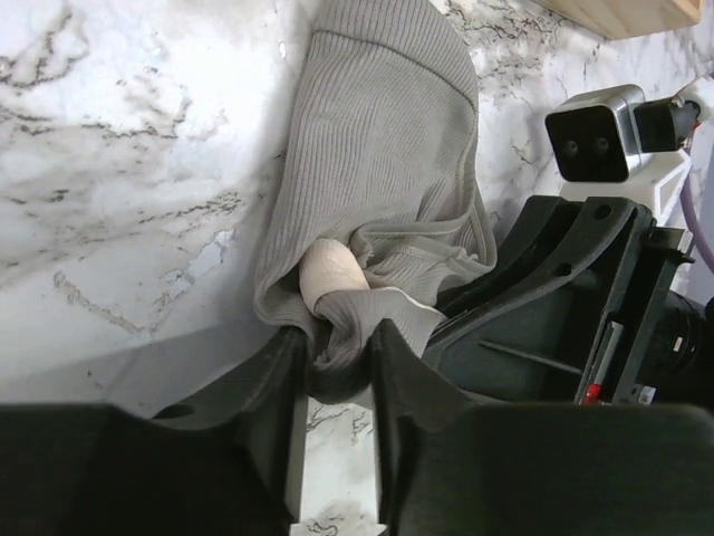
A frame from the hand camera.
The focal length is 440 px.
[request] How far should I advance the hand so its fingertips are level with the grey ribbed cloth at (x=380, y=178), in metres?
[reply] 0.051 m.
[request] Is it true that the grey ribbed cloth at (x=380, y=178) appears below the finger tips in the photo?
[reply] No.
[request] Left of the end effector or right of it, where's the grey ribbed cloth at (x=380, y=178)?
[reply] Right, that's it.
